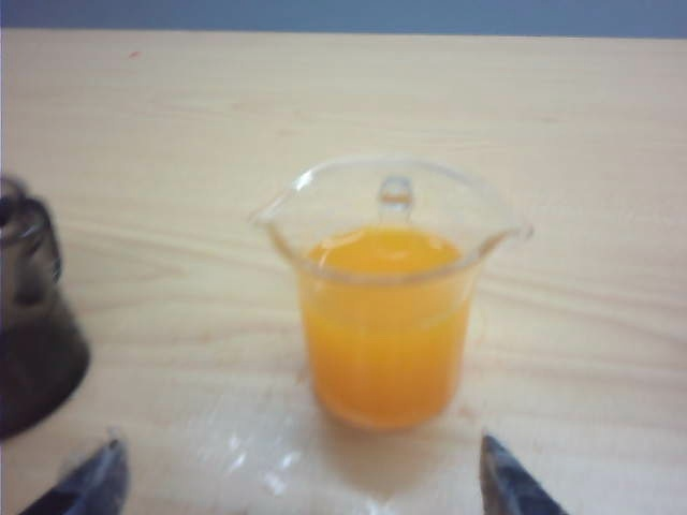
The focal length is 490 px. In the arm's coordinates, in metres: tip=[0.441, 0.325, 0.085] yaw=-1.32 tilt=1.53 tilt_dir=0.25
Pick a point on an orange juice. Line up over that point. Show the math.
Orange juice: pixel (383, 322)
Going straight down, the gripper lands: below the image
Error right in the image: about 0.017 m
Error up in the image: about 0.038 m
Image right, in the arm's axes = (cos(yaw), sin(yaw)) = (cos(-1.32), sin(-1.32)) = (0.248, -0.969)
Image up, in the arm's axes = (-sin(yaw), cos(yaw)) = (0.969, 0.248)
Move = error right * image right + error up * image up = 0.017 * (0.248, -0.969) + 0.038 * (0.969, 0.248) = (0.041, -0.007) m
Goal = tip + move = (0.441, 0.325) + (0.041, -0.007) = (0.482, 0.318) m
Distance to move = sqrt(0.041^2 + (-0.007)^2) = 0.042 m
Lined up before moving (within 0.02 m)? 0.042 >= 0.02, so no
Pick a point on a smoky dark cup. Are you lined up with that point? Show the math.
Smoky dark cup: pixel (32, 322)
Going straight down, the gripper lands: below the image
Error right in the image: about -0.085 m
Error up in the image: about 0.048 m
Image right, in the arm's axes = (cos(yaw), sin(yaw)) = (cos(-1.32), sin(-1.32)) = (0.248, -0.969)
Image up, in the arm's axes = (-sin(yaw), cos(yaw)) = (0.969, 0.248)
Move = error right * image right + error up * image up = -0.085 * (0.248, -0.969) + 0.048 * (0.969, 0.248) = (0.025, 0.094) m
Goal = tip + move = (0.441, 0.325) + (0.025, 0.094) = (0.466, 0.419) m
Distance to move = sqrt(0.025^2 + 0.094^2) = 0.097 m
Lined up (within 0.02 m)? 0.097 >= 0.02, so no
